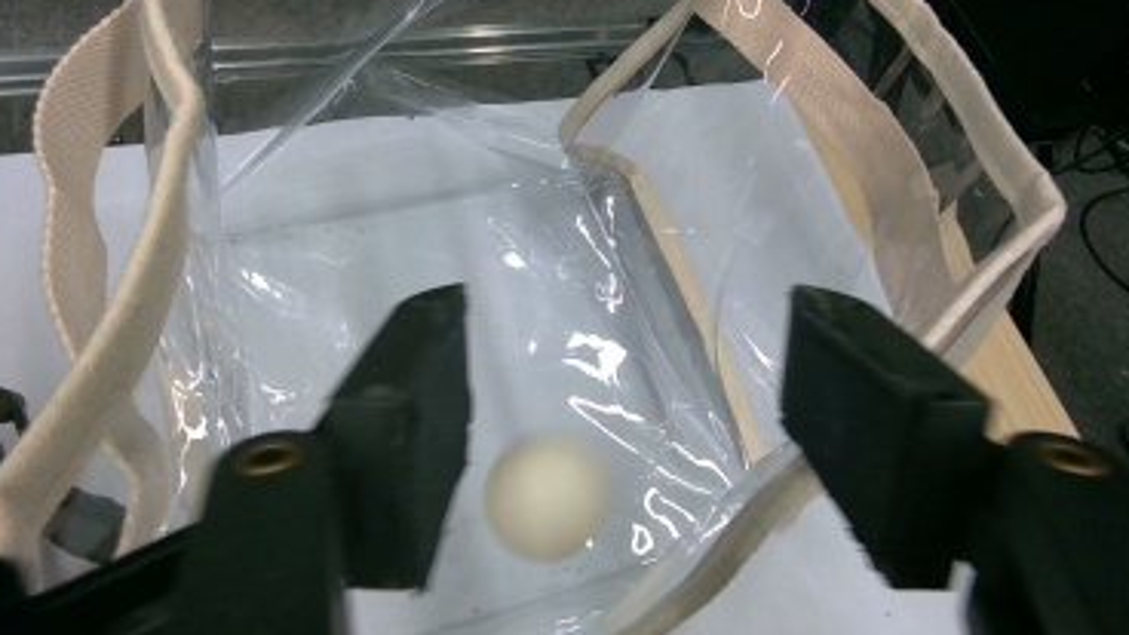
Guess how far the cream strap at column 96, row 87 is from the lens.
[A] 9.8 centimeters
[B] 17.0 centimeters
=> [B] 17.0 centimeters
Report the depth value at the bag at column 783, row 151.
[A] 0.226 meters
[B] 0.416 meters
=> [B] 0.416 meters
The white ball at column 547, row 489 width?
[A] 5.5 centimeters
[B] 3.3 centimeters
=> [A] 5.5 centimeters
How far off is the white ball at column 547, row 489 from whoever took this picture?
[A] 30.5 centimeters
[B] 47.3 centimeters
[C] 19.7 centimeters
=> [A] 30.5 centimeters
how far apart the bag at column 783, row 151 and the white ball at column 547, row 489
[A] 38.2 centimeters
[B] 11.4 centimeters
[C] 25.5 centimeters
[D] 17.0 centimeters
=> [C] 25.5 centimeters
